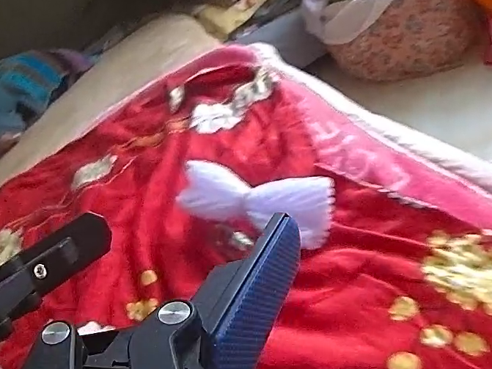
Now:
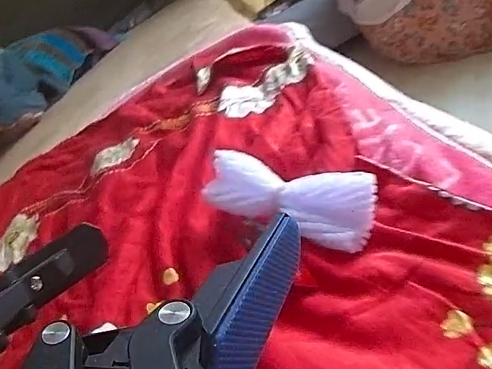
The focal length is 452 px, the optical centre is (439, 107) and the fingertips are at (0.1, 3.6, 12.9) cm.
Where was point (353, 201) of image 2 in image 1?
[311, 203]
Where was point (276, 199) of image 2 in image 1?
[243, 203]
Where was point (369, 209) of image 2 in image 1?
[326, 210]
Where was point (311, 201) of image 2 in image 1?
[274, 204]
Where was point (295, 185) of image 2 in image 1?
[261, 190]
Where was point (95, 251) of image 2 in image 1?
[96, 243]
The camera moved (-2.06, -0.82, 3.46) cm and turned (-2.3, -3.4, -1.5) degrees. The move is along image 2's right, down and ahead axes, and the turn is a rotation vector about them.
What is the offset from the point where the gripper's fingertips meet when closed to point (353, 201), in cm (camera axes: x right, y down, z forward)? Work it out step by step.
In image 1: (311, 203)
Lens distortion: too large to triangulate
Depth by eye ~ 32.4 cm
Right of the camera ~ -6.3 cm
Down from the camera ~ 6.9 cm
From the fingertips = (right, down, depth) - fingertips = (-6.3, 6.9, 32.4) - (0.1, 3.6, 12.9) = (-6.4, 3.3, 19.5) cm
Between the fingers? no
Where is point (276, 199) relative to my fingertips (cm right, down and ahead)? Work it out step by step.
In image 1: (243, 203)
Lens distortion: too large to triangulate
Depth by eye ~ 33.5 cm
Right of the camera ~ -12.8 cm
Down from the camera ~ 7.2 cm
From the fingertips = (right, down, depth) - fingertips = (-12.8, 7.2, 33.5) - (0.1, 3.6, 12.9) = (-12.9, 3.6, 20.6) cm
Between the fingers? no
